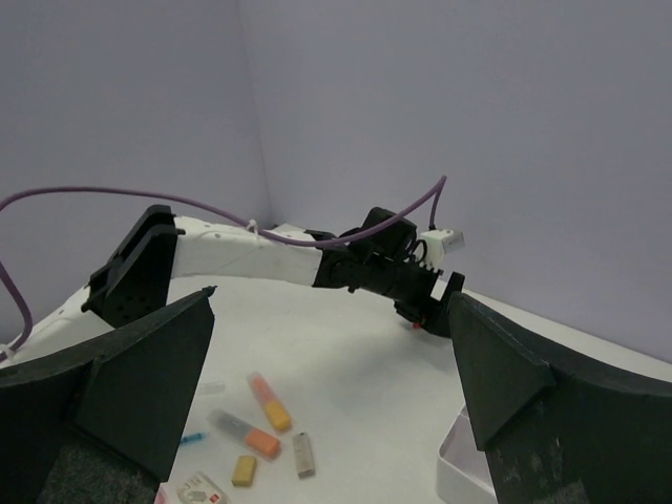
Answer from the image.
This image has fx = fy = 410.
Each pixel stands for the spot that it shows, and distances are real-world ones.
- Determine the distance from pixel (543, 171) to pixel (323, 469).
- 20.6 inches
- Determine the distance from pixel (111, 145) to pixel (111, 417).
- 32.9 inches
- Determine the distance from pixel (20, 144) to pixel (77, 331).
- 17.2 inches
